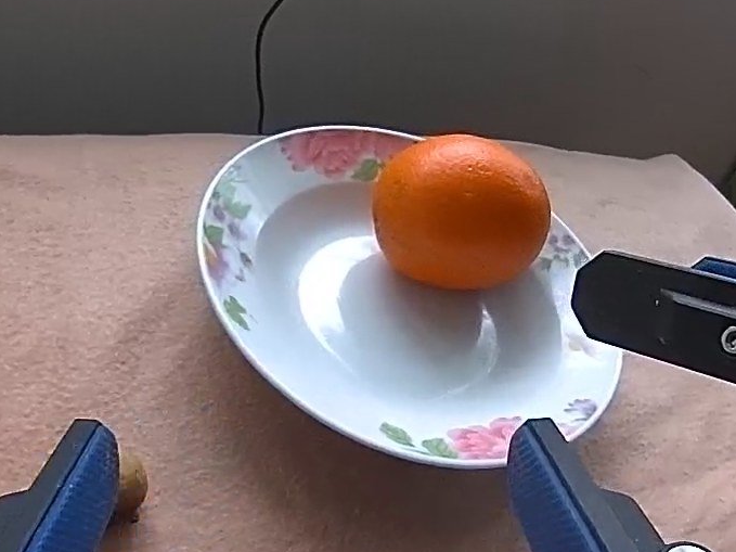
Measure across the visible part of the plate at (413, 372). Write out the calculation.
Actual size ≈ 17.2 cm
Edge pixels: (207, 188), (604, 411)
Size in the image = √((604 − 207)² + (411 − 188)²) = 455 px
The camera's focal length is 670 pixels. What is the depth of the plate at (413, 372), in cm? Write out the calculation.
Depth = focal length × actual size ÷ size in the image = 670 × 17.2 ÷ 455 = 25.3 cm
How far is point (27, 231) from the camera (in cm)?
25.8
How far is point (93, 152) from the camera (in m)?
0.306
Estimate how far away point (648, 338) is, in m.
0.116
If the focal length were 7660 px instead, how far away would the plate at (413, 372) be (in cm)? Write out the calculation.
Depth = focal length × actual size ÷ size in the image = 7660 × 17.2 ÷ 455 = 289.6 cm
